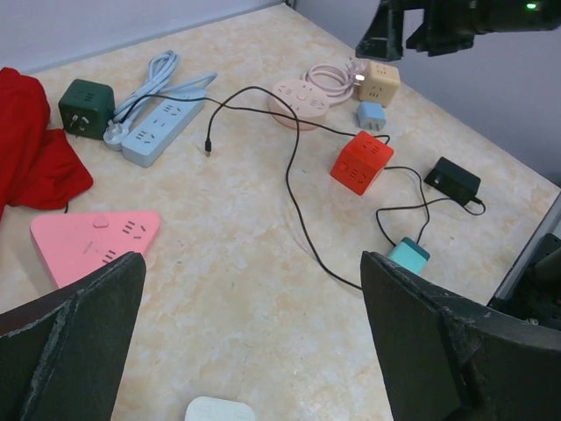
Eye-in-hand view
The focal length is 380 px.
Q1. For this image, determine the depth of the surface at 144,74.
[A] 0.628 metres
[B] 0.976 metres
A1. [A] 0.628 metres

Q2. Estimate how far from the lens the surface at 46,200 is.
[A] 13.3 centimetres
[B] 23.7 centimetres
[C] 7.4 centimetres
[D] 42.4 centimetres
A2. [D] 42.4 centimetres

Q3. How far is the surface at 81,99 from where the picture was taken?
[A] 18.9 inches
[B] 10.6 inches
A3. [A] 18.9 inches

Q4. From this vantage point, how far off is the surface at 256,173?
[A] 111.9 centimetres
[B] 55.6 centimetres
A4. [B] 55.6 centimetres

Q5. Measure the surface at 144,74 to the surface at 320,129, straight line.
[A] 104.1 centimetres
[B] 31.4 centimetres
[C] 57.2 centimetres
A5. [B] 31.4 centimetres

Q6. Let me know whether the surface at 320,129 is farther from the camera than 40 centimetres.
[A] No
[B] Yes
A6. [B] Yes

